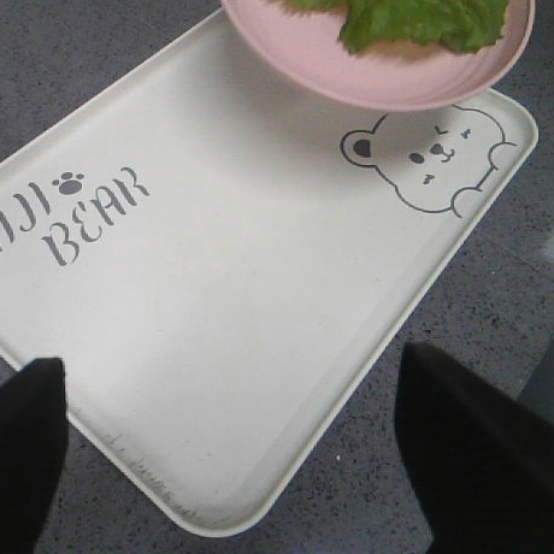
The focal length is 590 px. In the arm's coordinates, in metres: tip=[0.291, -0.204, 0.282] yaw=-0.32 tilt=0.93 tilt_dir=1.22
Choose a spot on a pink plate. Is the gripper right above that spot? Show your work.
Pink plate: at (395, 75)
Where the gripper would land: (200, 519)
Offset right in the image ≈ 0.113 m
Offset up in the image ≈ 0.243 m
Image right, in the arm's axes = (cos(yaw), sin(yaw)) = (cos(-0.32), sin(-0.32)) = (0.949, -0.315)
Image up, in the arm's axes = (-sin(yaw), cos(yaw)) = (0.315, 0.949)
Move = offset right × image right + offset up × image up = 0.113 × (0.949, -0.315) + 0.243 × (0.315, 0.949) = (0.184, 0.195) m
Goal = tip + move = (0.291, -0.204) + (0.184, 0.195) = (0.475, -0.009) m
Length of the move = √(0.184² + 0.195²) = 0.268 m
Lined up (within 0.02 m)? 0.268 ≥ 0.02, so no
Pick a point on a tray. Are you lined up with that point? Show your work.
Tray: at (219, 237)
Where the gripper would land: (200, 519)
Offset right in the image ≈ 0.009 m
Offset up in the image ≈ 0.167 m
Image right, in the arm's axes = (cos(yaw), sin(yaw)) = (cos(-0.32), sin(-0.32)) = (0.949, -0.315)
Image up, in the arm's axes = (-sin(yaw), cos(yaw)) = (0.315, 0.949)
Move = offset right × image right + offset up × image up = 0.009 × (0.949, -0.315) + 0.167 × (0.315, 0.949) = (0.061, 0.156) m
Goal = tip + move = (0.291, -0.204) + (0.061, 0.156) = (0.352, -0.048) m
Length of the move = √(0.061² + 0.156²) = 0.168 m
Lined up (within 0.02 m)? 0.168 ≥ 0.02, so no
